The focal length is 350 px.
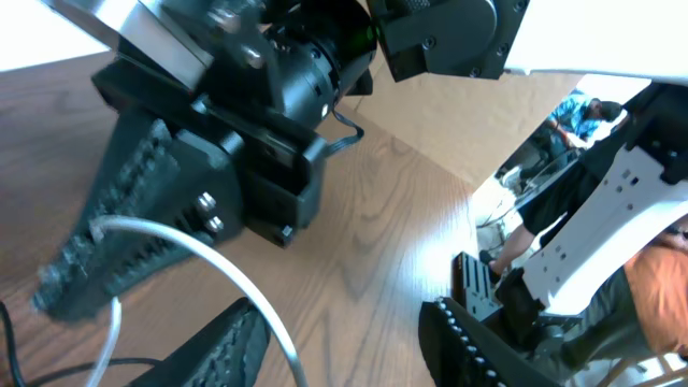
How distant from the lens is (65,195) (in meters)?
0.386

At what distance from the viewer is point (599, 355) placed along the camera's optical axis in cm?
130.9

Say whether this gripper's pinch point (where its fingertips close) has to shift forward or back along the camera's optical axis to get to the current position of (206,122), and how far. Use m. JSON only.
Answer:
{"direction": "forward", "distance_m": 0.040}

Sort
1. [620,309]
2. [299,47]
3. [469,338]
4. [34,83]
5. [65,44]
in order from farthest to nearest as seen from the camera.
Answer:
1. [620,309]
2. [65,44]
3. [34,83]
4. [299,47]
5. [469,338]

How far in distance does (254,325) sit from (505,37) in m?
0.188

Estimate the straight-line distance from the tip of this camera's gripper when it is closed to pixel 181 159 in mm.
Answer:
82

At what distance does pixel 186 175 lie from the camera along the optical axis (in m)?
0.126

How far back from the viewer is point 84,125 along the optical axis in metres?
0.467

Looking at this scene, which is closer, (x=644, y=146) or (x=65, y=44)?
(x=644, y=146)

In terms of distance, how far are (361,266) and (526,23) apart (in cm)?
41.3

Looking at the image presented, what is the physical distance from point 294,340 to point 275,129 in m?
0.323

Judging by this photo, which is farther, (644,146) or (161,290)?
(161,290)

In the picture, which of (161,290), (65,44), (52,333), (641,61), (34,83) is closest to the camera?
(641,61)

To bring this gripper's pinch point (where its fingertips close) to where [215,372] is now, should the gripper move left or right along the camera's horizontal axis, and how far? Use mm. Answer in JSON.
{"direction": "left", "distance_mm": 26}

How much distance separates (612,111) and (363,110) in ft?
10.352

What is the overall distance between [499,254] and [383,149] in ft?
6.259

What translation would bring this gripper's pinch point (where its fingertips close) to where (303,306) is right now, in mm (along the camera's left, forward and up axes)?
(53, 340, -107)

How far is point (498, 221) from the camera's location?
2877 millimetres

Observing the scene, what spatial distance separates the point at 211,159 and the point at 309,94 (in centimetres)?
6.6

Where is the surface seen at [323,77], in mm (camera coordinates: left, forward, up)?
(12, 180, 60)

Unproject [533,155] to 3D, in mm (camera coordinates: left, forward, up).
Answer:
(-1687, 3134, 349)

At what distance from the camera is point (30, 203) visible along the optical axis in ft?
1.184

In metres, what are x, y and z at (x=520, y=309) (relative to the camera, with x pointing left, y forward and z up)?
(-0.211, 0.421, -0.140)

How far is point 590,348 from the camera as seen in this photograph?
132.7cm

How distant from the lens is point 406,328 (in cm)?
49.2

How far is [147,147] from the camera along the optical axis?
0.129 m

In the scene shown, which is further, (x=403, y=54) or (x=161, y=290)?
(x=161, y=290)
